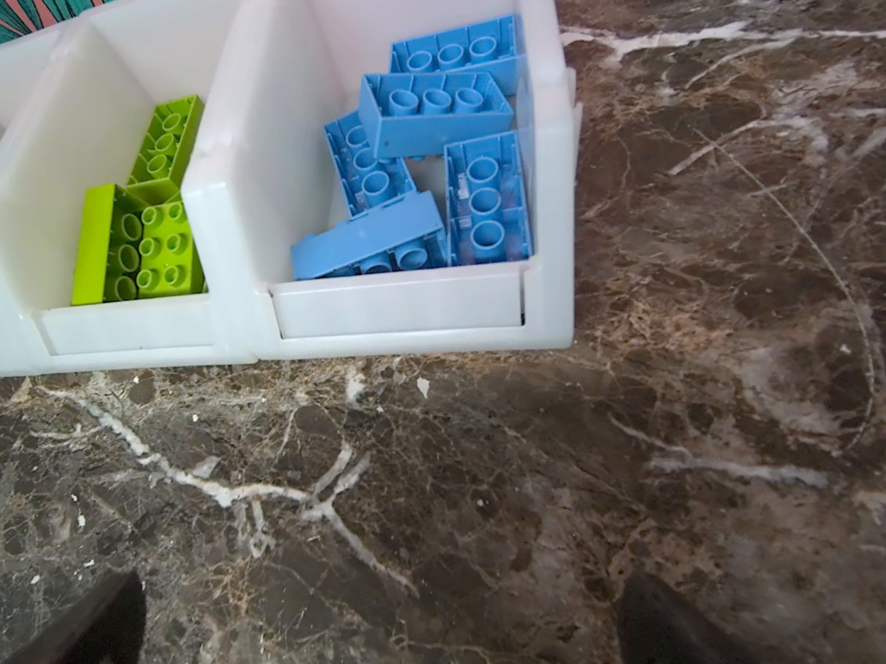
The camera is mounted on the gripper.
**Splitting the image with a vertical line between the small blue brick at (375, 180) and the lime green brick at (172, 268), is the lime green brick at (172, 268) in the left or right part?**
Left

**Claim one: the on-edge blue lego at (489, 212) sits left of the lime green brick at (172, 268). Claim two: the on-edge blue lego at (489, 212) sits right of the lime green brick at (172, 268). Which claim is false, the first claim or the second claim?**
The first claim

